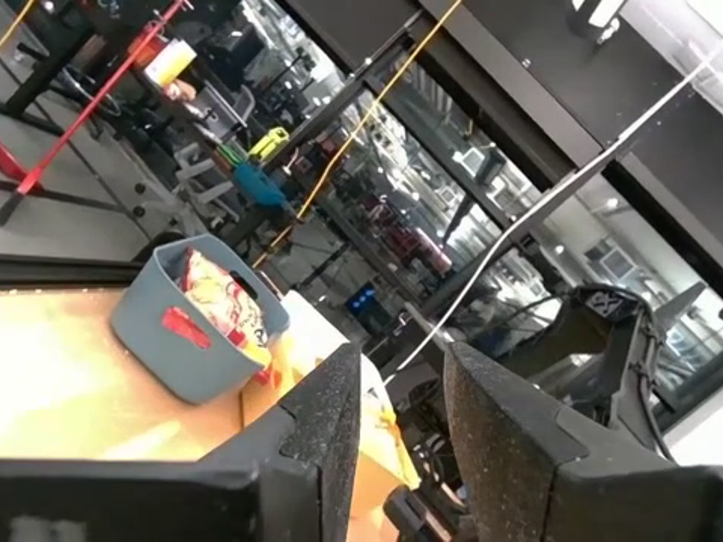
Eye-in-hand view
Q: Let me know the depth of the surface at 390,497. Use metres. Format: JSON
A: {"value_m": 0.438}
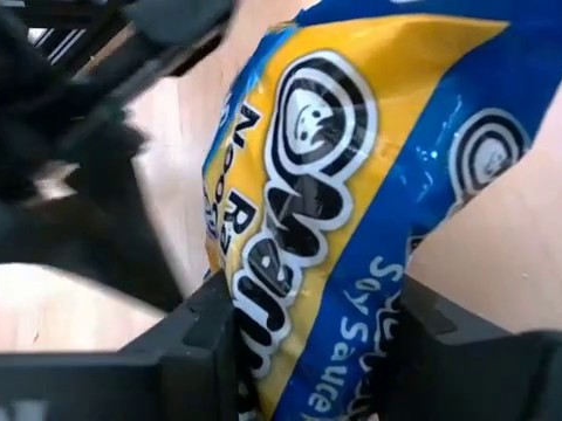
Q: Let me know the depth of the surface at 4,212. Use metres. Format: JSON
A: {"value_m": 0.122}
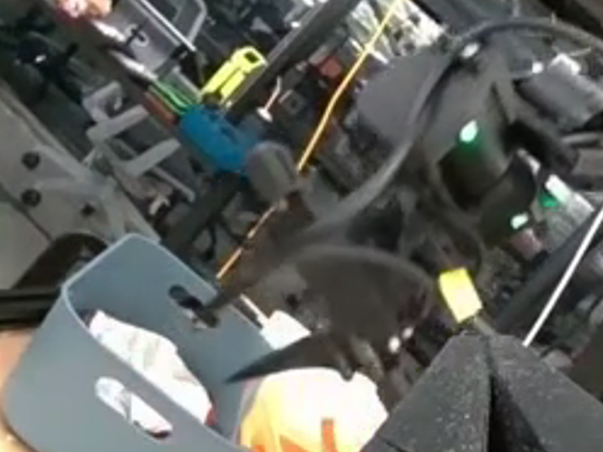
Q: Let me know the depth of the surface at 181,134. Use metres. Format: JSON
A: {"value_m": 2.212}
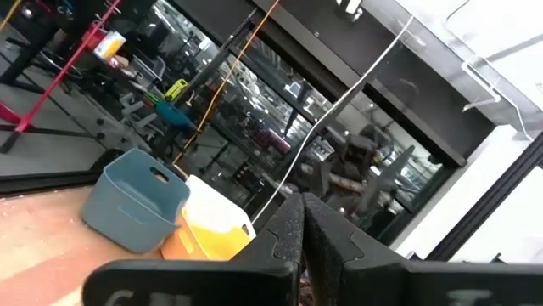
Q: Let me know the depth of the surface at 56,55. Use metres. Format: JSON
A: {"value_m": 2.922}
